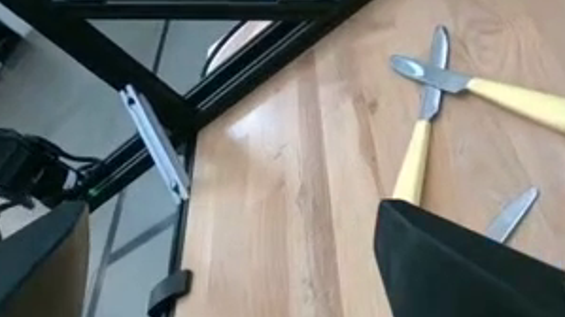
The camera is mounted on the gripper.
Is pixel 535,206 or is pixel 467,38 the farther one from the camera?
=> pixel 467,38
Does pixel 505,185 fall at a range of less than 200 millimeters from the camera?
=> No
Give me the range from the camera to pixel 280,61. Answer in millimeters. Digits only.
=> 699
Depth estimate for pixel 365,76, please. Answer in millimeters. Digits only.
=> 585
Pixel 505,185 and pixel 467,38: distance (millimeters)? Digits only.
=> 154
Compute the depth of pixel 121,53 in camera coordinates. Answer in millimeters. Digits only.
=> 704
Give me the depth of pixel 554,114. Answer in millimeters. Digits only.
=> 409
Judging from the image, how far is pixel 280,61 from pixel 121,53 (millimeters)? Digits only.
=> 188
